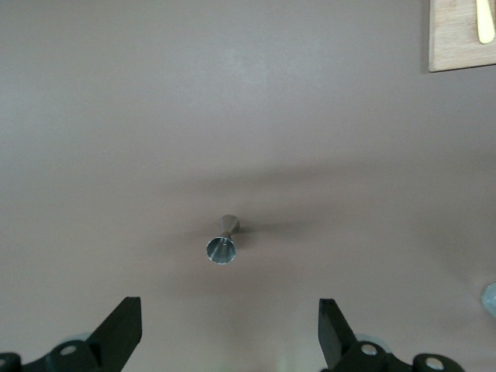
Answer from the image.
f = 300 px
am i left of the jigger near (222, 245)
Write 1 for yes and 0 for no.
0
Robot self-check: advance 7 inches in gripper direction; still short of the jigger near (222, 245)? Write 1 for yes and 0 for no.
1
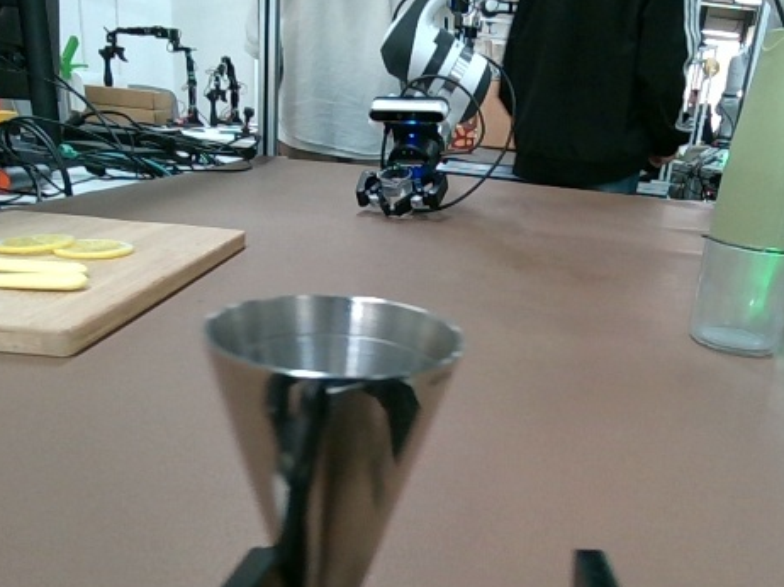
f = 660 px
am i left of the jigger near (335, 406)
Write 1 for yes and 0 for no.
0
